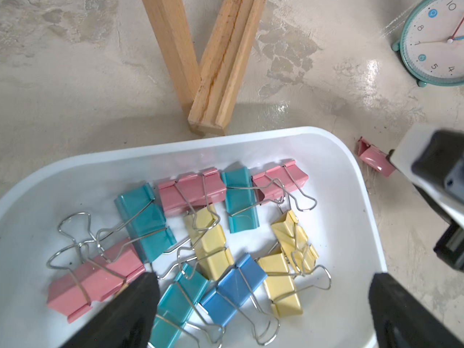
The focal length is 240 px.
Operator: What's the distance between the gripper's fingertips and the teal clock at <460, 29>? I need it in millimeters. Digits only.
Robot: 376
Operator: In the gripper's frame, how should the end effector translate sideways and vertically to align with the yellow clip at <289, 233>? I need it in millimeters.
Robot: right: 20 and down: 76
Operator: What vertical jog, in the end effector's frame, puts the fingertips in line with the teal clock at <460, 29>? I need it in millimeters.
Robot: up: 73
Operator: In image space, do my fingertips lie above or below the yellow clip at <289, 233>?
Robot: below
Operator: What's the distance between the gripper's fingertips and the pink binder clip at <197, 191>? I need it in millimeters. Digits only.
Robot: 116
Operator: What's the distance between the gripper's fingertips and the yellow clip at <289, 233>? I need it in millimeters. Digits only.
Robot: 127
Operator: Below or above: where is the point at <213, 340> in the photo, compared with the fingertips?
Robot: below
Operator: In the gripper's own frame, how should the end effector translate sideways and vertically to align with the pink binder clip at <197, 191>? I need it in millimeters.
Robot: left: 56 and down: 30
